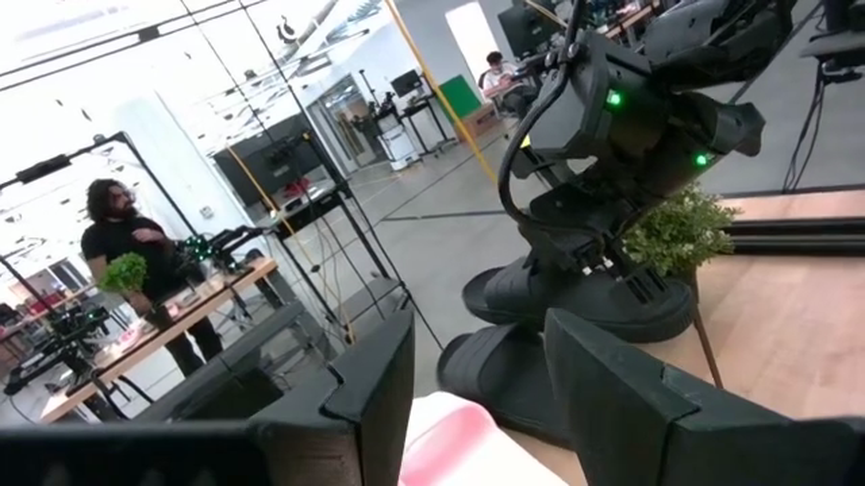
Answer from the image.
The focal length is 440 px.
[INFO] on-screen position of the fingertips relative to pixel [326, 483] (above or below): above
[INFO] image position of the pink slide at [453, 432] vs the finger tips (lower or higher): lower
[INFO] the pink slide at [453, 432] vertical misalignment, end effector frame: 22 centimetres down
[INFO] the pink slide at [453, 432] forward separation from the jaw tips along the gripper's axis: 20 centimetres
